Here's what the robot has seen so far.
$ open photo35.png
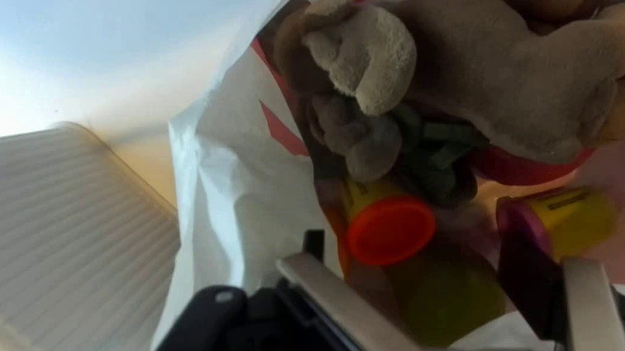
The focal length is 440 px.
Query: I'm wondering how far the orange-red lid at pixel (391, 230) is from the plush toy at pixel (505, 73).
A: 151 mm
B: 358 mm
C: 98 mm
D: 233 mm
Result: C
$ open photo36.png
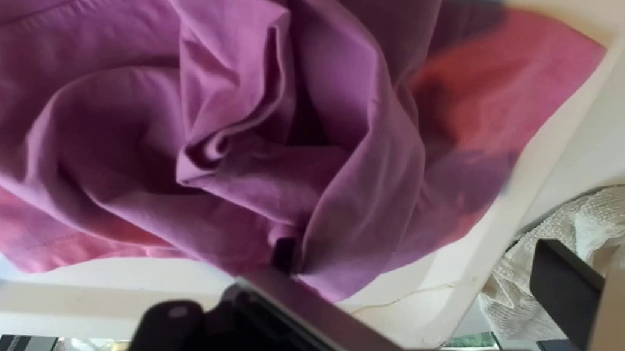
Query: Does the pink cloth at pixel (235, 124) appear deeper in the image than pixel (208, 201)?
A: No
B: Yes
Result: A
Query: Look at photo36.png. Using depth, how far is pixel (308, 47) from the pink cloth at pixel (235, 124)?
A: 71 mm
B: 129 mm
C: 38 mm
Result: C
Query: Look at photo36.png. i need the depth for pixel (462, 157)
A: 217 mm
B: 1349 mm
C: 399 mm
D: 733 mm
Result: A
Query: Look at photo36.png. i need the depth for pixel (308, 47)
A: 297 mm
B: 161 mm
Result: B
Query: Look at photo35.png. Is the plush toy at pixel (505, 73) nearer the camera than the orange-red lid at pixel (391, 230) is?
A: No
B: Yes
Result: B
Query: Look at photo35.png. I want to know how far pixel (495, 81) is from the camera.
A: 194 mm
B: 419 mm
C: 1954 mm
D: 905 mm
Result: A
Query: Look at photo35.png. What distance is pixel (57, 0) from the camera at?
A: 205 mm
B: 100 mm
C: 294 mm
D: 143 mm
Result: C
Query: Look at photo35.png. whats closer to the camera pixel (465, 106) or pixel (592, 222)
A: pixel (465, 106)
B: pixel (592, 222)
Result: A
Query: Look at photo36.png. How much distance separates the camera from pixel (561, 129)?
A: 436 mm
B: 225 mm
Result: B
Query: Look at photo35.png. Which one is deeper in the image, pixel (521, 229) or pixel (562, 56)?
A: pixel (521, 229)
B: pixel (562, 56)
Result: A
